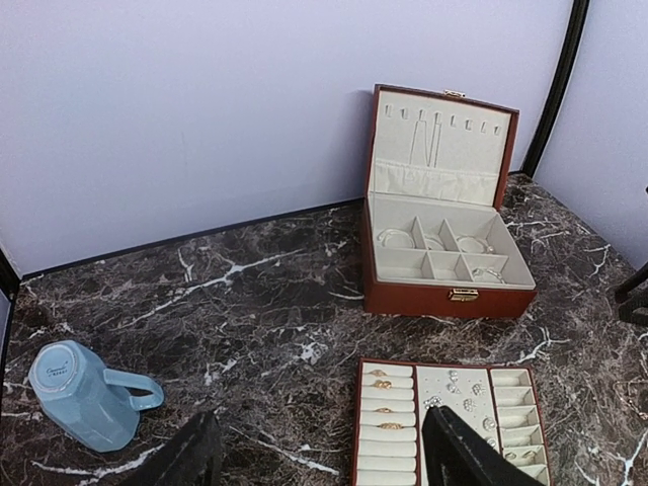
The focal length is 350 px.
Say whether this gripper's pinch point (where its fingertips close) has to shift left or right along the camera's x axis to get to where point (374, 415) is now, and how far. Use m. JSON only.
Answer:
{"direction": "right", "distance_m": 0.054}

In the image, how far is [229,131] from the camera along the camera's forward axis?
46.4cm

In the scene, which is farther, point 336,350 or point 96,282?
point 96,282

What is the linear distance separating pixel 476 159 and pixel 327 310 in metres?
0.332

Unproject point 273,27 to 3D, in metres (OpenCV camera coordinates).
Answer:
(-0.054, -0.282, 0.391)

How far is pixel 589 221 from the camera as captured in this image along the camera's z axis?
686 millimetres

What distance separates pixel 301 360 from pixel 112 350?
0.228m

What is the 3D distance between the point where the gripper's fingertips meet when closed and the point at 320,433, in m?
0.256

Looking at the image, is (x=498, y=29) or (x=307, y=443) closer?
(x=307, y=443)

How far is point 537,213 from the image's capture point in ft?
2.105

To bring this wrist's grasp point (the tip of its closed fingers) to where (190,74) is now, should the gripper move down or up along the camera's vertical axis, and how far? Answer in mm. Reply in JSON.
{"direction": "up", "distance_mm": 271}

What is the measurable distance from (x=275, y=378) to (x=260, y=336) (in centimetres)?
5.7

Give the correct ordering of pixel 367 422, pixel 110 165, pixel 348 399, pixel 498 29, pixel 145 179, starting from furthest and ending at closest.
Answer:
pixel 498 29, pixel 145 179, pixel 110 165, pixel 348 399, pixel 367 422

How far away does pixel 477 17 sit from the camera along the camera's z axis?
48.0 cm

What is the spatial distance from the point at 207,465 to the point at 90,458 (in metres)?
0.309

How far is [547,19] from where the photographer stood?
1.740 ft

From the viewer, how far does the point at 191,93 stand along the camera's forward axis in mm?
407

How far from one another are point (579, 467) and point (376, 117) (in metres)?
0.536

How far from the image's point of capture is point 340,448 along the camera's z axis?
0.300 meters

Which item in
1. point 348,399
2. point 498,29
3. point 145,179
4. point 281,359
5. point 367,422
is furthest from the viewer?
point 498,29

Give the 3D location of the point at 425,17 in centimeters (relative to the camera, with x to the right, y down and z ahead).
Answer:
(17.6, -36.2, 45.4)

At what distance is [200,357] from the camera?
1.199 feet

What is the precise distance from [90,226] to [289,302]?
0.328 metres

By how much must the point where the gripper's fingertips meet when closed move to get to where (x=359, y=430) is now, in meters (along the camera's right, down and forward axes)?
(0.039, 0.122, 0.202)

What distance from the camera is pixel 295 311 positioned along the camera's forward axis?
0.426m

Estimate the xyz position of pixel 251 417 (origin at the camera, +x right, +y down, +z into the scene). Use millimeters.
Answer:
(-65, 175, 318)

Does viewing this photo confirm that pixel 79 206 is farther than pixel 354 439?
Yes
